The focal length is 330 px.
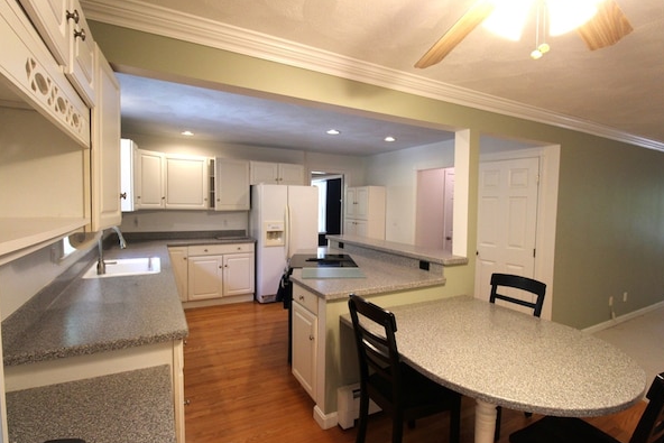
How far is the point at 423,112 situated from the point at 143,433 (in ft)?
7.71

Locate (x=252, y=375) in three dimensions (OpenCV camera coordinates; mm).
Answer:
(-658, 1283, 2722)

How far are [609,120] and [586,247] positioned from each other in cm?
131

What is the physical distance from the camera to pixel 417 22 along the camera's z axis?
161 cm

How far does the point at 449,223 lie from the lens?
5.46 metres

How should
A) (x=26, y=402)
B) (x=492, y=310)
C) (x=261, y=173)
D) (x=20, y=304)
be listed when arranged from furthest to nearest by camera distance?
(x=261, y=173), (x=492, y=310), (x=20, y=304), (x=26, y=402)

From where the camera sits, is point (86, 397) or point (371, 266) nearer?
point (86, 397)

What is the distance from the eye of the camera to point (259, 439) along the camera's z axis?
199 cm

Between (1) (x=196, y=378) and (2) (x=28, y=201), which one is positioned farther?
(1) (x=196, y=378)

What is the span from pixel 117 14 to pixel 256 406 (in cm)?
243

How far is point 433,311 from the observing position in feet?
6.86

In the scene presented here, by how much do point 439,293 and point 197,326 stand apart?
9.13 ft

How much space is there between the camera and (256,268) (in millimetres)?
4792

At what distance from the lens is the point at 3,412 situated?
0.51 meters

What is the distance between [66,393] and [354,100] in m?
2.01

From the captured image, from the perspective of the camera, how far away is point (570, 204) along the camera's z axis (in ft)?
10.8

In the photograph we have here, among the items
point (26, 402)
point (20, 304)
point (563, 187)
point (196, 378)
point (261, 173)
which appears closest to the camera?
point (26, 402)

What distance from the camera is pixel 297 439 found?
6.51 feet

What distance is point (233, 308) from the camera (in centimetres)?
446

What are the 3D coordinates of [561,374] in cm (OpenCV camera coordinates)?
(92, 61, 128)

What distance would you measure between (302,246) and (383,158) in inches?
85.9

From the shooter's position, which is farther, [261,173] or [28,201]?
[261,173]

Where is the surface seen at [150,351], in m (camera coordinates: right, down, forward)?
(-0.74, 0.53, 1.35)
